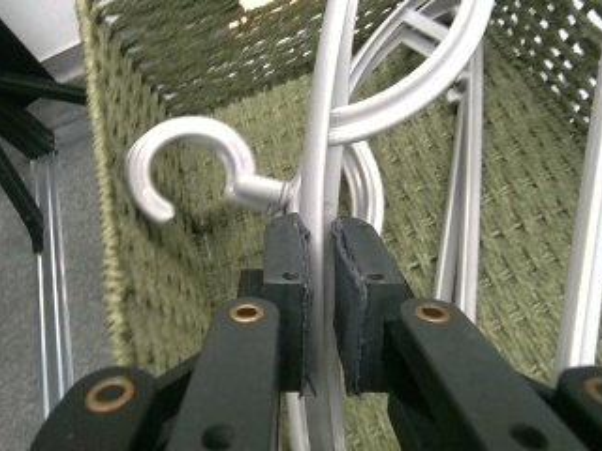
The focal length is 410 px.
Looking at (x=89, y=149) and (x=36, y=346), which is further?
(x=89, y=149)

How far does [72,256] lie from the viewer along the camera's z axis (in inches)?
42.34

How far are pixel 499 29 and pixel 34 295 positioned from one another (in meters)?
1.18

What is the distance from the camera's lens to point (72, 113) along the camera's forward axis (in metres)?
1.30

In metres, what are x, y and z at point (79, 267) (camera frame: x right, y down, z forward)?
(-0.594, 0.114, 1.056)

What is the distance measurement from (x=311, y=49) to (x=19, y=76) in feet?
3.70

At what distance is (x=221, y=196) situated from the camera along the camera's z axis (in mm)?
296

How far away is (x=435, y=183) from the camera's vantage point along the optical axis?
0.884 ft

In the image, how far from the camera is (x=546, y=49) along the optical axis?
262 mm

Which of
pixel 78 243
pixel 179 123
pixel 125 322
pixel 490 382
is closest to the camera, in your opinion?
pixel 490 382

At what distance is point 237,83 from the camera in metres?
0.32

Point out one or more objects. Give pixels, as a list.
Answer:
- hangers (326,170)

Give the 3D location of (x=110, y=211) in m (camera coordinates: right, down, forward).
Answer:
(-0.079, -0.006, 0.163)

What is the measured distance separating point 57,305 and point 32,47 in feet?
2.63

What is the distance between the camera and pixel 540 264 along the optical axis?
23.8 centimetres

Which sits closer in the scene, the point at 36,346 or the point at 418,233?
the point at 418,233

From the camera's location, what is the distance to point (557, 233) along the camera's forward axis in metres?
0.24

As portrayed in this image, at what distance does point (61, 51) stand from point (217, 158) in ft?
4.24
